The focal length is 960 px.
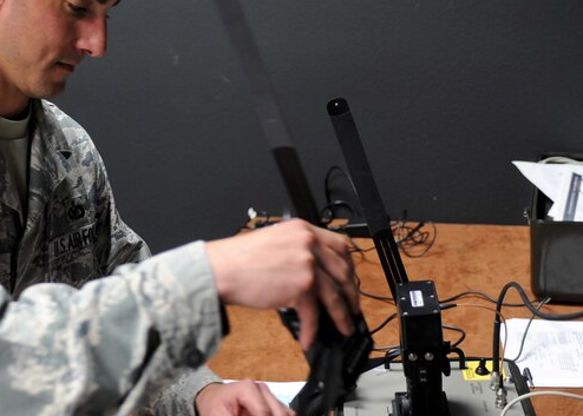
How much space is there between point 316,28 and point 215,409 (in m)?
1.22

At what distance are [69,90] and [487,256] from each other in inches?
43.8

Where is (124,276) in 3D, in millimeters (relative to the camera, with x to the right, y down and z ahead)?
(-135, 55, 766)

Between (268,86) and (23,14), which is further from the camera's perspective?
(23,14)

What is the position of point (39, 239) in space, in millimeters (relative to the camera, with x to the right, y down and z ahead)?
(-347, 44, 1301)

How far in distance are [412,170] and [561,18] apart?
0.47 meters

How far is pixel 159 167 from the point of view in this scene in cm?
244

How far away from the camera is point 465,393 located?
130 cm

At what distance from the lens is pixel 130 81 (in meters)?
2.36

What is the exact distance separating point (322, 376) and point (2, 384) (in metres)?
0.27

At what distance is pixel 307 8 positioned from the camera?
86.7 inches

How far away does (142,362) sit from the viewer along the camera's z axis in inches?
29.3

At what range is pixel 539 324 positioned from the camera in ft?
5.57

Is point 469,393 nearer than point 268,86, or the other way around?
point 268,86

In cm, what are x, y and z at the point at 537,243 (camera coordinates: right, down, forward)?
(45, 6, 179)

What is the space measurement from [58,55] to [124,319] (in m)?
0.52

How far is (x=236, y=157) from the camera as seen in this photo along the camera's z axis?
2.38 meters

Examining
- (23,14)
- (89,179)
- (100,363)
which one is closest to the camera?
(100,363)

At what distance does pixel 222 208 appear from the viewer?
244 cm

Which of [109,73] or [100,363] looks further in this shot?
[109,73]

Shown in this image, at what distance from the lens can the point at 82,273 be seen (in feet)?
4.62

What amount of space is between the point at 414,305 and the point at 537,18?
1128mm

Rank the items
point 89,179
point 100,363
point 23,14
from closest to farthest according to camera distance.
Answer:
1. point 100,363
2. point 23,14
3. point 89,179
